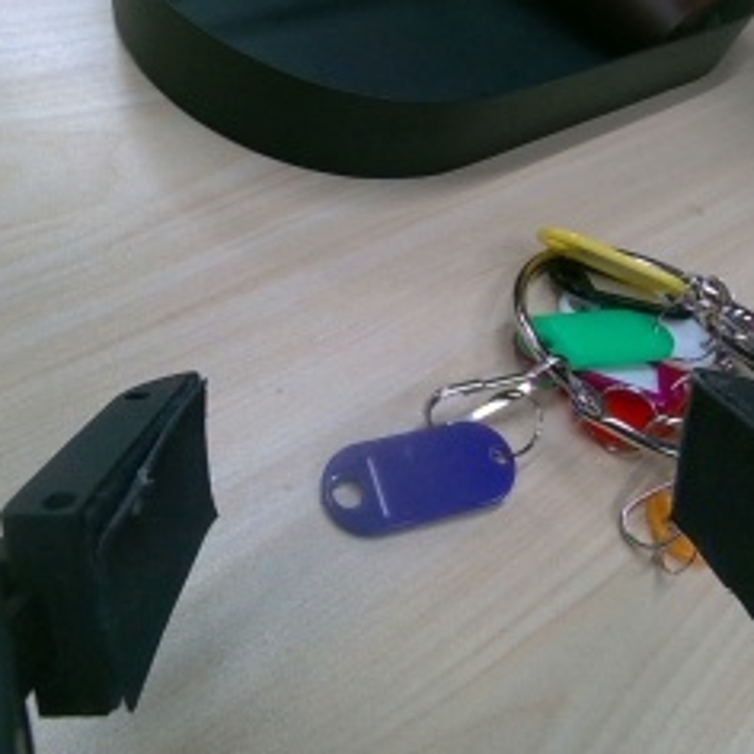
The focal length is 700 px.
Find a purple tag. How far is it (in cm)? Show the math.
Location: (404, 480)
Edge pixels: (322, 500), (508, 454)
Size in pixels = √((508 − 322)² + (500 − 454)²) = 192 px
Real size ≈ 4.7 cm
Distance from the camera = focal length × real size ÷ size in pixels = 700 × 4.7 ÷ 192 = 17.1 cm
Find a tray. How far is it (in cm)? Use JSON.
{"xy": [349, 59], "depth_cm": 24.0}
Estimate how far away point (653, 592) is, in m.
0.165
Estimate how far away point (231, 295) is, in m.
0.179
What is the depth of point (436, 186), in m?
0.220
